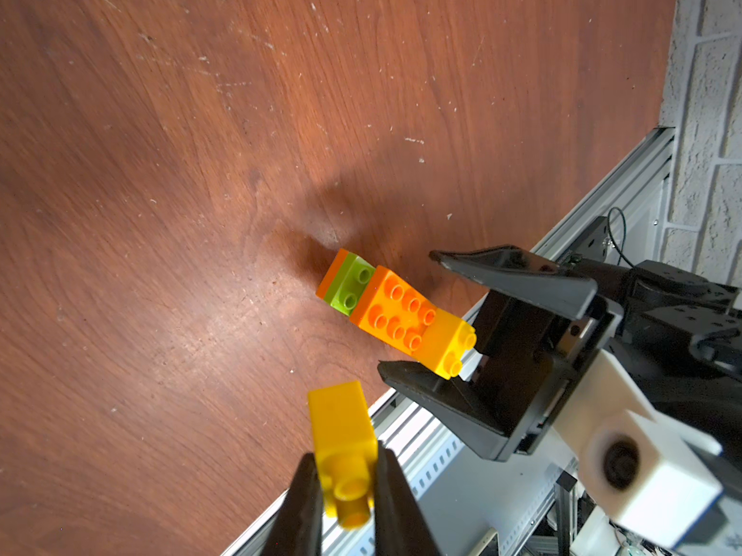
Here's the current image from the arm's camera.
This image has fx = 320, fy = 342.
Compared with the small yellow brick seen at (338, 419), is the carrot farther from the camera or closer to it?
Farther.
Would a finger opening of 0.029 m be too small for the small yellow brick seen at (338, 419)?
No.
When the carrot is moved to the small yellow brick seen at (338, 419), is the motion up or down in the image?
Down.
